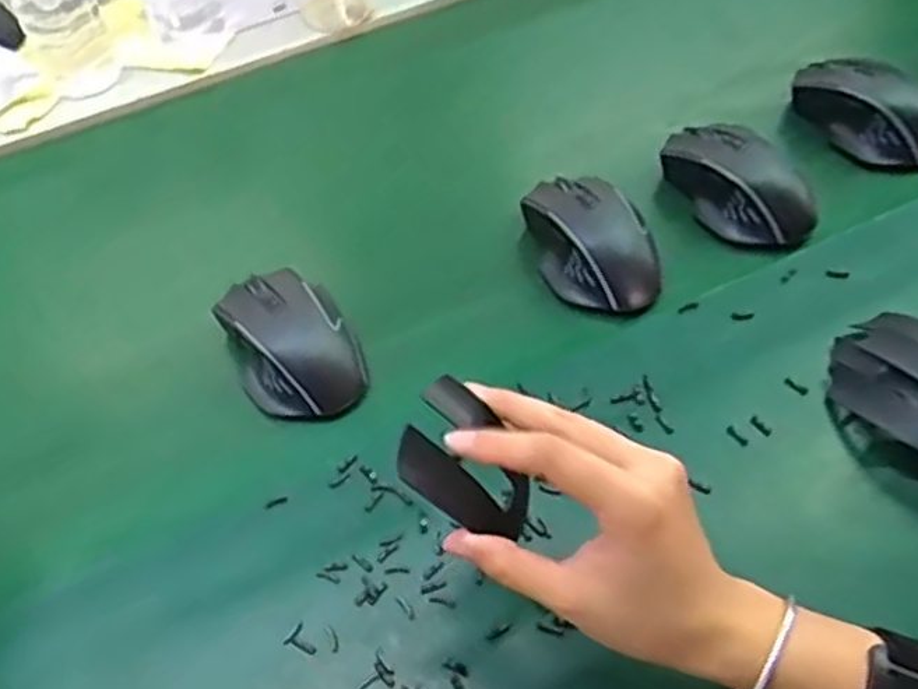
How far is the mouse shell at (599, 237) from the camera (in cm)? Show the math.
Opposite edges: (532, 238), (654, 239)
Actual size ≈ 8.0 cm
Size in pixels = √((654 − 532)² + (239 − 238)²) = 122 px
Focal length ≈ 880 px
Distance from the camera = focal length × actual size ÷ size in pixels = 880 × 8.0 ÷ 122 = 57.7 cm
